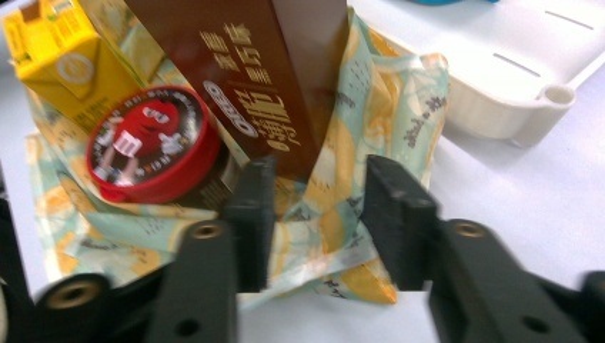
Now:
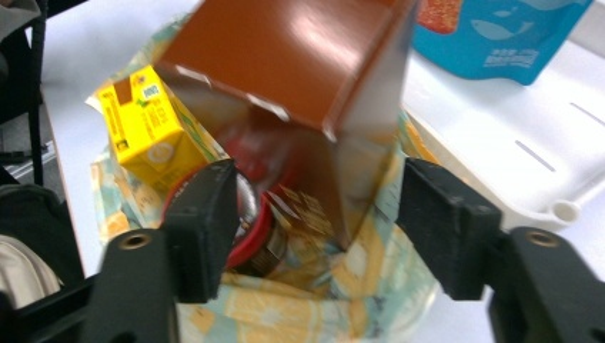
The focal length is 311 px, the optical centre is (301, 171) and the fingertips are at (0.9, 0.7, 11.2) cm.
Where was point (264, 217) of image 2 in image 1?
[206, 134]
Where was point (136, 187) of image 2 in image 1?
[53, 121]
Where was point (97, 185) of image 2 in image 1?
[34, 158]
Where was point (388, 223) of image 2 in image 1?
[354, 109]
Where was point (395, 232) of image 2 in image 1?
[366, 127]
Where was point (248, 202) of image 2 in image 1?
[188, 116]
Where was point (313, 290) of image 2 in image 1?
[281, 221]
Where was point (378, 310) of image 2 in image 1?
[355, 215]
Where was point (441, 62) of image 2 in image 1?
out of view
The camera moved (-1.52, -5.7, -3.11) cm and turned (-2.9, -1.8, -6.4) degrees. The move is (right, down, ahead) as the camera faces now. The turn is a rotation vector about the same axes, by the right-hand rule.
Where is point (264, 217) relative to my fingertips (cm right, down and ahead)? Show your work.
Match in image 1: (206, 134)
Lens distortion: small
With the camera's turn undone = (206, 134) rotated by (2.9, 1.8, 6.4) degrees = (221, 109)
Disparity in y = 109 − 217 = -108 px
Pixels from centre = 109 − 171 = -62 px
Depth = (focal length × move down − pixels from centre × move ahead) / disparity = (311 × (-5.7) − (-62) × (-3.11)) / (-108) = (-1772.7 − 192.82) / (-108) = -1965.52 / (-108) = 18.2 cm
Right of the camera = (x − centre x) × depth / focal length = (264 − 301) × 18.2 / 311 = -2.2 cm
Down from the camera = (y − centre y) × depth / focal length = (217 − 171) × 18.2 / 311 = 2.7 cm
From the fingertips = (right, down, depth) − fingertips = (-2.2, 2.7, 18.2) − (0.9, 0.7, 11.2) = (-3.1, 2.0, 7.0) cm
Would the fingertips close on that exact spot? no
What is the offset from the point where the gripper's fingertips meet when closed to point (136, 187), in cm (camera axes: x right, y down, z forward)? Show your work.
Match in image 1: (53, 121)
Lens distortion: small
With the camera's turn undone = (53, 121) rotated by (2.9, 1.8, 6.4) degrees = (74, 80)
Disparity in y = 80 − 187 = -107 px
Pixels from centre = 80 − 171 = -91 px
Depth = (focal length × move down − pixels from centre × move ahead) / disparity = (311 × (-5.7) − (-91) × (-3.11)) / (-107) = (-1772.7 − 283.01) / (-107) = -2055.71 / (-107) = 19.2 cm
Right of the camera = (x − centre x) × depth / focal length = (136 − 301) × 19.2 / 311 = -10.2 cm
Down from the camera = (y − centre y) × depth / focal length = (187 − 171) × 19.2 / 311 = 1.0 cm
From the fingertips = (right, down, depth) − fingertips = (-10.2, 1.0, 19.2) − (0.9, 0.7, 11.2) = (-11.1, 0.3, 8.0) cm
Would the fingertips close on that exact spot? no
